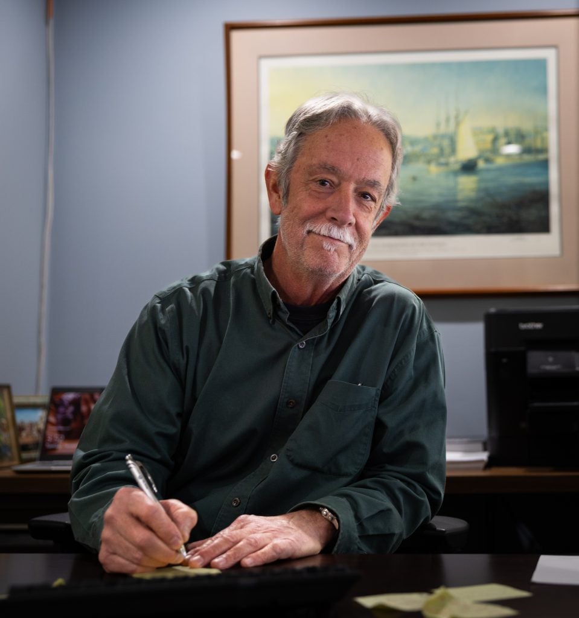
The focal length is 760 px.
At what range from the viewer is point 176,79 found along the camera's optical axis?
8.71ft

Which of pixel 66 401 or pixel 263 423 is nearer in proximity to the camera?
pixel 263 423

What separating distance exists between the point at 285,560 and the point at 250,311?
0.57 meters

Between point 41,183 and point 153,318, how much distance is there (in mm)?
1385

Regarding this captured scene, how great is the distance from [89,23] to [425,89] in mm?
1194

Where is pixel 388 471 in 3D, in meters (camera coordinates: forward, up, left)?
(1.33, -0.28, -0.17)

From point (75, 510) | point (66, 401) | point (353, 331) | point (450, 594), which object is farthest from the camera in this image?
point (66, 401)

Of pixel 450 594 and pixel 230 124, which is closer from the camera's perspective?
pixel 450 594

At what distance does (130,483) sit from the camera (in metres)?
1.22

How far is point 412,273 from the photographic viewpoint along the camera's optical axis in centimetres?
254

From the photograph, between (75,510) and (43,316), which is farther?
(43,316)

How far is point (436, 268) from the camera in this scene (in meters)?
2.53

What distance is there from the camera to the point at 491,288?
2504 millimetres

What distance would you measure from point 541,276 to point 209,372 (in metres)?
1.46

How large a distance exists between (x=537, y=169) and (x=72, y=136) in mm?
1583

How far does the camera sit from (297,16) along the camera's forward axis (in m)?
2.62

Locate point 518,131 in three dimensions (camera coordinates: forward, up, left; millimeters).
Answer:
(2514, 585, -752)

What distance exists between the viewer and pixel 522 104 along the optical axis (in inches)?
99.3

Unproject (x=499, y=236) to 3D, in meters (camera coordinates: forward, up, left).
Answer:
(2.51, 0.24, -0.69)

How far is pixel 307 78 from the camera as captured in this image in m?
2.61

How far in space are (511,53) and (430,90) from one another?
29cm

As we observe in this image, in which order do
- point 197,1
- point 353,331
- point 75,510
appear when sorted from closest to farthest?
point 75,510, point 353,331, point 197,1

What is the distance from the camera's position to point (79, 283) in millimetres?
2648
